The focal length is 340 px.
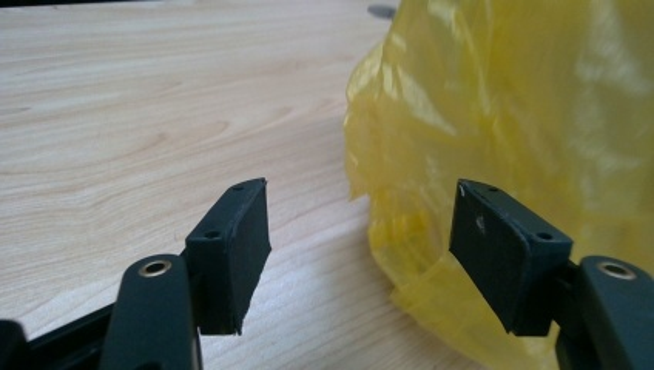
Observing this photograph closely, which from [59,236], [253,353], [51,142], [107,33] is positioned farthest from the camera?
[107,33]

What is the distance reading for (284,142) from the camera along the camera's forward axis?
0.231 meters

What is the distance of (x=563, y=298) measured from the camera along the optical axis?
0.066m

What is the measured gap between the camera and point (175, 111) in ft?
0.785

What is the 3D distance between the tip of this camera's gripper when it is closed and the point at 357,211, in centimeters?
8.4

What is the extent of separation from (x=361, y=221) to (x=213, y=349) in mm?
99

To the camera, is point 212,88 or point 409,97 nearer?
point 409,97

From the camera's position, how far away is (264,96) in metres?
0.266

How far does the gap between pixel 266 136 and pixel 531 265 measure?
0.632ft

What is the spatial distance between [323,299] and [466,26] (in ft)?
0.412

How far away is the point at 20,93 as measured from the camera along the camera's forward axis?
23.2 centimetres

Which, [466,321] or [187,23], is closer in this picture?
[466,321]

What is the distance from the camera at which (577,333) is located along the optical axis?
0.203 feet

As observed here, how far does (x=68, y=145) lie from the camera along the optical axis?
20.4 cm

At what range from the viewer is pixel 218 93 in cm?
26.1

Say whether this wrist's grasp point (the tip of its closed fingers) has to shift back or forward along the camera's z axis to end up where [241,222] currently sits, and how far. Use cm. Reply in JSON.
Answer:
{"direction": "back", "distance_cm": 3.4}

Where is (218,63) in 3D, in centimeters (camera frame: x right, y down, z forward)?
(-9.6, -10.7, 29.1)

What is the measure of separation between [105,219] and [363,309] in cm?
13.9

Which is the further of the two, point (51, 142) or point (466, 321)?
point (51, 142)

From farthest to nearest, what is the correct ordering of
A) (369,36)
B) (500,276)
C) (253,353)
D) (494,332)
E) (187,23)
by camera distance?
(369,36)
(187,23)
(253,353)
(494,332)
(500,276)

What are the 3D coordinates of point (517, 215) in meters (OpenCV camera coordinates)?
(0.044, 0.007, 0.077)

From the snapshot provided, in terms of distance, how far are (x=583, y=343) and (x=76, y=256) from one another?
192 mm

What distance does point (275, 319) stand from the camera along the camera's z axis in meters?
0.149

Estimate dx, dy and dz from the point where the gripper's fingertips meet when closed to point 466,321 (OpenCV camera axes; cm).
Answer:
(4.0, 4.1, 0.5)

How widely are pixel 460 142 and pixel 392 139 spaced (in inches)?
1.44

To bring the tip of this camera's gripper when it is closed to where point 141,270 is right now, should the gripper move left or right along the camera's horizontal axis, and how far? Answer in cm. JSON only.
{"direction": "left", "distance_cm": 4.6}

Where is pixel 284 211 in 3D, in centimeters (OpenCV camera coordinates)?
(-2.5, 1.5, 19.0)
